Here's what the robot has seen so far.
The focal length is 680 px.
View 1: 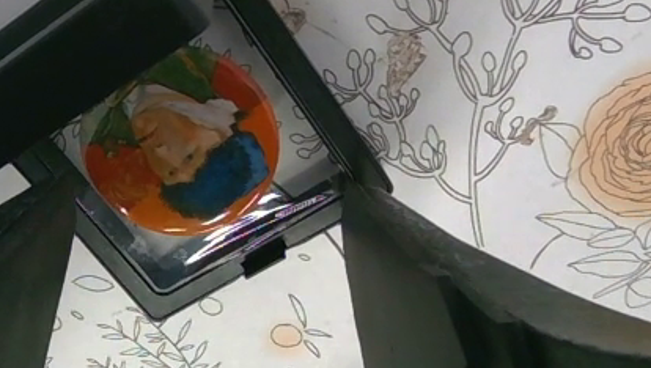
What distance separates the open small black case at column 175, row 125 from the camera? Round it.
14 cm
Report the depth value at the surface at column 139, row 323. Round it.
18 cm
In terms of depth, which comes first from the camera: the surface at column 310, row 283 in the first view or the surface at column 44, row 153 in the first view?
The surface at column 44, row 153 in the first view
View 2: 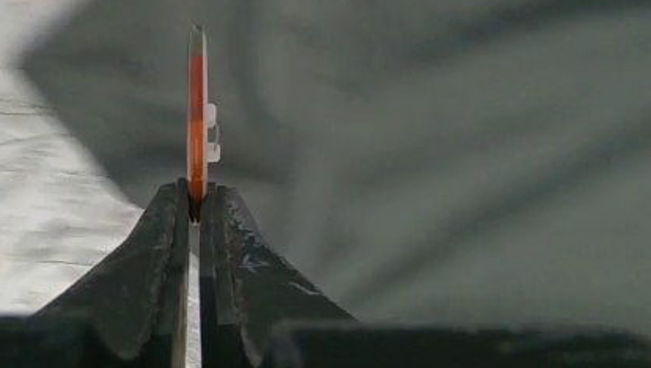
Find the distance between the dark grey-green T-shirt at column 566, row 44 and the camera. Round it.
32 cm
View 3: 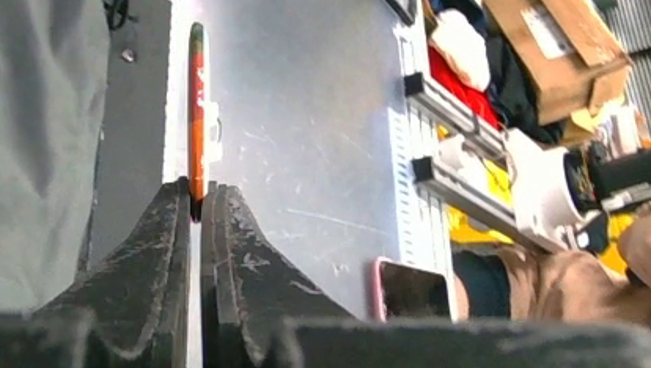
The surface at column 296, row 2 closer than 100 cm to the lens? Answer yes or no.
Yes
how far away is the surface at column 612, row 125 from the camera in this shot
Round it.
352 cm
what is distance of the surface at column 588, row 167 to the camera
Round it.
102 cm
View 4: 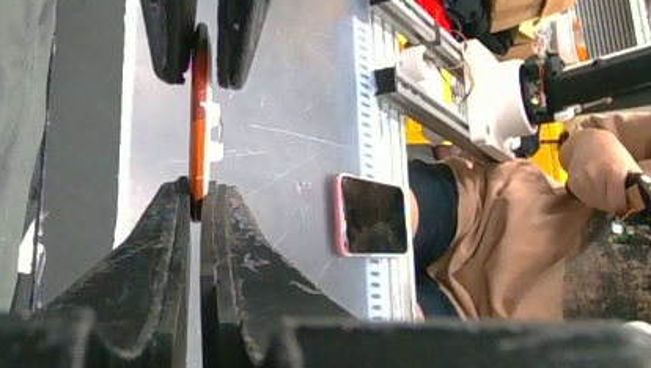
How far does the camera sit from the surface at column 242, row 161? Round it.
53 cm
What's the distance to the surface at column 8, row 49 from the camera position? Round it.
33 cm
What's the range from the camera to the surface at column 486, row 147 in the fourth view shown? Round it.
101 cm
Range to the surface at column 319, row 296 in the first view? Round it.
18 cm
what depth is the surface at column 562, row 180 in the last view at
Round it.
114 cm
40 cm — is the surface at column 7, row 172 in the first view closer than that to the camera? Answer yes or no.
Yes
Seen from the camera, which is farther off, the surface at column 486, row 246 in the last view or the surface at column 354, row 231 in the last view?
The surface at column 486, row 246 in the last view
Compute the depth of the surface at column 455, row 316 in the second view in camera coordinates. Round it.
34 cm
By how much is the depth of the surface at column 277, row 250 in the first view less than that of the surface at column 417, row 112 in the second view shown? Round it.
15 cm
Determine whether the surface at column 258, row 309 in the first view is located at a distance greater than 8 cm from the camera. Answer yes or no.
Yes
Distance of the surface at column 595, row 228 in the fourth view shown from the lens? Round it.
105 cm
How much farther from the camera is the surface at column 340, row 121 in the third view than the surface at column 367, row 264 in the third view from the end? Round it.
37 cm
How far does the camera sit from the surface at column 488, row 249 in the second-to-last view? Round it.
107 cm
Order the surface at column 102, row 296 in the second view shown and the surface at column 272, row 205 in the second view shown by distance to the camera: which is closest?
The surface at column 102, row 296 in the second view shown
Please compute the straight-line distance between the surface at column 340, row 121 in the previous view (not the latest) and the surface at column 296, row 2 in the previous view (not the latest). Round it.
13 cm
